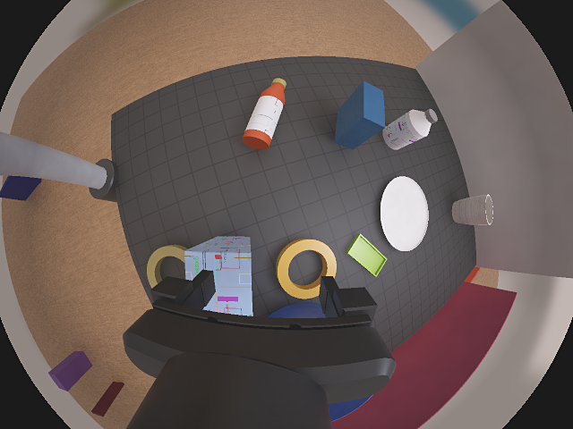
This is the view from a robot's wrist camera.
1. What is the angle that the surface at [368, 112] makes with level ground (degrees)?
2
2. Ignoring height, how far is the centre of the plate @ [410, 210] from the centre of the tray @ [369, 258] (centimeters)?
15
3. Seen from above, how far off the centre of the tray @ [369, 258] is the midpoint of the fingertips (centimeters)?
24
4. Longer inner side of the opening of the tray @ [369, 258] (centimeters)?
9
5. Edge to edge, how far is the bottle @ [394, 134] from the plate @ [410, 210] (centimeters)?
7
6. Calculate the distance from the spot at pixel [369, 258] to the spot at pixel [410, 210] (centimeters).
18
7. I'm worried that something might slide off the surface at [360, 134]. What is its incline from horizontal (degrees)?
90
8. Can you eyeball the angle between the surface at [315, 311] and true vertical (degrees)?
4
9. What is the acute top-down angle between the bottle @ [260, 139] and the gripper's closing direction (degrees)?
76
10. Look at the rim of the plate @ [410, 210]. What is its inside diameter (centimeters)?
18
